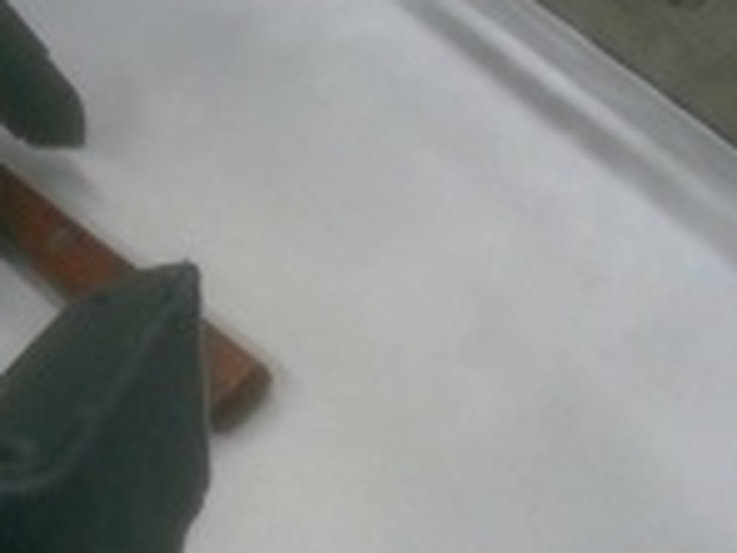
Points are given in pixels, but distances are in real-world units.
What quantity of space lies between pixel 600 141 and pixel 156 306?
174 millimetres

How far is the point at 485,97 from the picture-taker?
0.853 feet

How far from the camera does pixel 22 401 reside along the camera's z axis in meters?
0.077

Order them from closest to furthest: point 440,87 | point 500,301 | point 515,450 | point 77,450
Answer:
point 77,450, point 515,450, point 500,301, point 440,87

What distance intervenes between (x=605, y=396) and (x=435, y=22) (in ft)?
0.384

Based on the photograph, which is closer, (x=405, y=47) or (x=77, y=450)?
(x=77, y=450)

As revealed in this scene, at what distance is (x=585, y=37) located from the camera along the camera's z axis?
26.2 centimetres

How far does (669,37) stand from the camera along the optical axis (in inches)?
9.15

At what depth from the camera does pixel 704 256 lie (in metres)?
0.223

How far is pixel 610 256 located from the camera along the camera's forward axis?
0.227 metres

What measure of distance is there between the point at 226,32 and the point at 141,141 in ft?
0.136

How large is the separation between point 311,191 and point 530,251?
5.4 centimetres

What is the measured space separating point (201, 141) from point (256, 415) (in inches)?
3.12

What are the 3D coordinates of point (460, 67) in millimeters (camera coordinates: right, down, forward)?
(23, -52, 267)

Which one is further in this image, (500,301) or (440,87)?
(440,87)

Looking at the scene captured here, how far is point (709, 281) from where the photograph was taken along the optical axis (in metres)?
0.219

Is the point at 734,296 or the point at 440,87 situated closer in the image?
the point at 734,296

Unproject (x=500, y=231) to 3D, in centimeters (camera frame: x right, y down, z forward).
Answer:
(2.9, -1.0, 23.5)

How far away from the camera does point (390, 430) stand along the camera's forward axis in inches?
8.31

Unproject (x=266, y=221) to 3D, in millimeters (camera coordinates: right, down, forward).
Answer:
(-23, -12, 248)

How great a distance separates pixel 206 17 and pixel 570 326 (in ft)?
0.455

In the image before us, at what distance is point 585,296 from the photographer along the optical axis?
222 millimetres

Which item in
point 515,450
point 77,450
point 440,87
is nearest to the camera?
point 77,450
